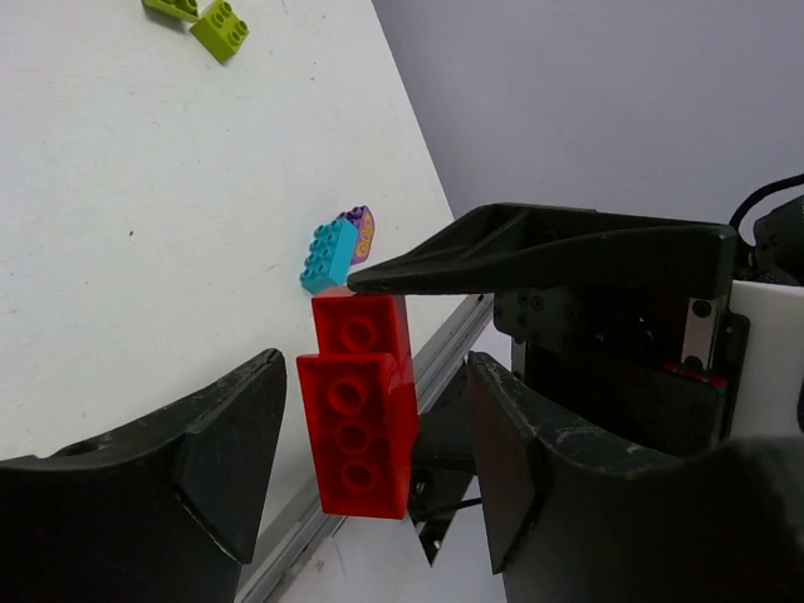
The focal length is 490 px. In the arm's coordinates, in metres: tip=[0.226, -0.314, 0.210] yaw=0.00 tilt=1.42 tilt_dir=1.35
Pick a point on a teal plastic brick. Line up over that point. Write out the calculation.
Teal plastic brick: at (328, 263)
Going straight down, the gripper lands at: (67, 425)
Gap right in the picture ≈ 0.148 m
Gap up in the picture ≈ 0.152 m
Picture right, in the arm's axes = (cos(yaw), sin(yaw)) = (cos(0.00), sin(0.00)) = (1.000, 0.000)
Picture up, in the arm's axes = (-sin(yaw), cos(yaw)) = (0.000, 1.000)
Move = gap right × picture right + gap up × picture up = 0.148 × (1.000, 0.000) + 0.152 × (0.000, 1.000) = (0.148, 0.152) m
Goal = tip + move = (0.226, -0.314) + (0.148, 0.152) = (0.374, -0.162) m
Distance to move = √(0.148² + 0.152²) = 0.212 m
Already lined up (within 0.02 m)? 0.212 ≥ 0.02, so no
